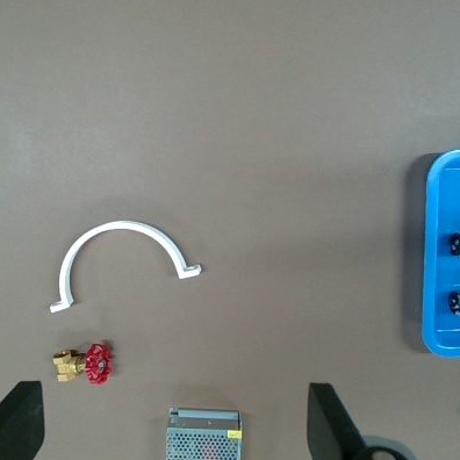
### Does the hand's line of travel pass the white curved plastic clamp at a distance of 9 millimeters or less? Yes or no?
No

